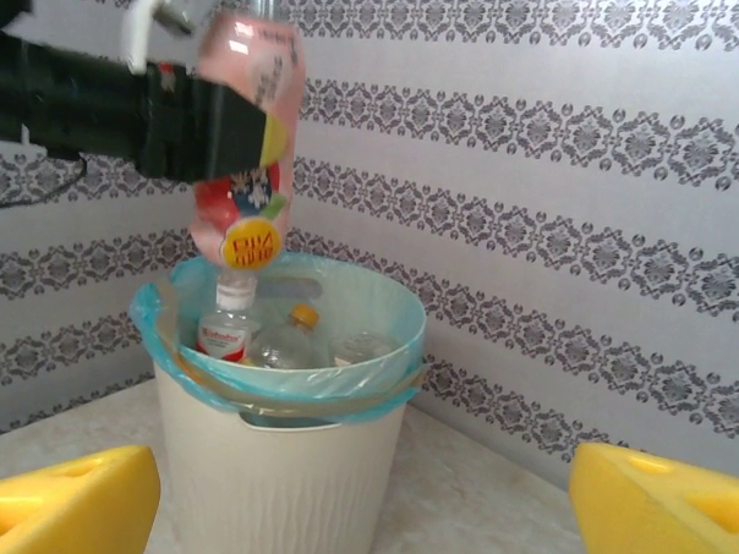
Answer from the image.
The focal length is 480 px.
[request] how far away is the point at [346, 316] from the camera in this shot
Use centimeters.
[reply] ~61.2 centimeters
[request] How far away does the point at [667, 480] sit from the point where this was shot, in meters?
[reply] ~0.074 meters
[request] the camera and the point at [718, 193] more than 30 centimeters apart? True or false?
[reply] true
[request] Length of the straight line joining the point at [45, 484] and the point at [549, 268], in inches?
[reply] ~25.4 inches
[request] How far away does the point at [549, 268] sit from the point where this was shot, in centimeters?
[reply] ~64.7 centimeters
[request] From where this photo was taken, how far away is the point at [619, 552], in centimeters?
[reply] ~7.7 centimeters
